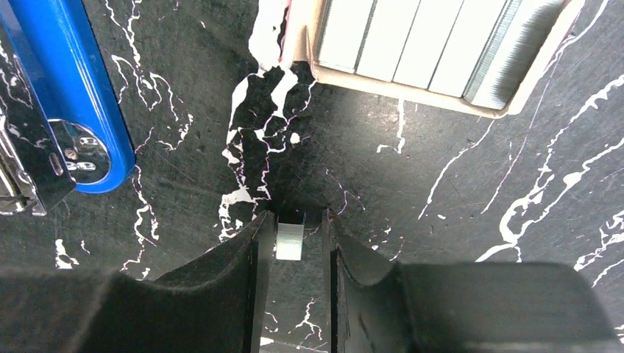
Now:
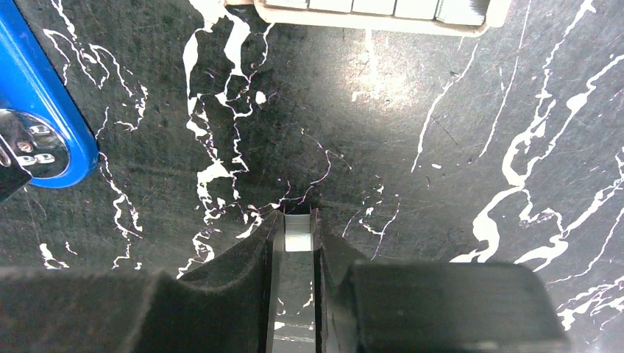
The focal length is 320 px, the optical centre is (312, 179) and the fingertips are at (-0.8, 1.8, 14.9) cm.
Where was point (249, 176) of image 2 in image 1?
[269, 204]
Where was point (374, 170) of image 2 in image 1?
[384, 214]
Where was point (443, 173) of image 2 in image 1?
[446, 223]
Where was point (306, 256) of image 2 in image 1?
[308, 281]
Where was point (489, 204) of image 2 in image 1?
[483, 256]
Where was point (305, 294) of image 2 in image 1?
[299, 315]
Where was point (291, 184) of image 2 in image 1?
[307, 215]
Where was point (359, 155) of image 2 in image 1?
[374, 199]
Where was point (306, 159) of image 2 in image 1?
[325, 196]
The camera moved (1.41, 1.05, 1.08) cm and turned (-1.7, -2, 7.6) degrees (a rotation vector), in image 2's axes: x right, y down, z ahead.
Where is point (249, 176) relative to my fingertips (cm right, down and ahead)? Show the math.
Same point in image 1: (269, 204)
Lens distortion: small
Without the rotation = (269, 204) rotated by (1.7, 2, -7.6) degrees = (283, 199)
Disparity in x = 283 - 249 = 34 px
Pixels from centre = 283 - 312 = -29 px
Depth = (focal length * move right - pixels from centre * move ahead) / disparity = (320 * 1.41 - (-29) * 1.08) / 34 = (451.2 - (-31.32)) / 34 = 482.52 / 34 = 14.2 cm
Right of the camera = (x - centre x) * depth / focal length = (249 - 312) * 14.2 / 320 = -2.8 cm
Down from the camera = (y - centre y) * depth / focal length = (176 - 179) * 14.2 / 320 = -0.1 cm
Offset = (right, down, depth) - fingertips = (-2.8, -0.1, 14.2) - (-0.8, 1.8, 14.9) = (-2.0, -1.9, -0.7) cm
Between the fingers? maybe
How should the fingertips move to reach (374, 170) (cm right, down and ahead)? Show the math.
Same point in image 1: (384, 214)
Lens distortion: small
Without the rotation = (384, 214) rotated by (1.7, 2, -7.6) degrees = (399, 194)
Disparity in x = 399 - 374 = 25 px
Pixels from centre = 399 - 312 = 87 px
Depth = (focal length * move right - pixels from centre * move ahead) / disparity = (320 * 1.41 - 87 * 1.08) / 25 = (451.2 - 93.96) / 25 = 357.24 / 25 = 14.3 cm
Right of the camera = (x - centre x) * depth / focal length = (374 - 312) * 14.3 / 320 = 2.8 cm
Down from the camera = (y - centre y) * depth / focal length = (170 - 179) * 14.3 / 320 = -0.4 cm
Offset = (right, down, depth) - fingertips = (2.8, -0.4, 14.3) - (-0.8, 1.8, 14.9) = (3.6, -2.2, -0.6) cm
Between the fingers? no
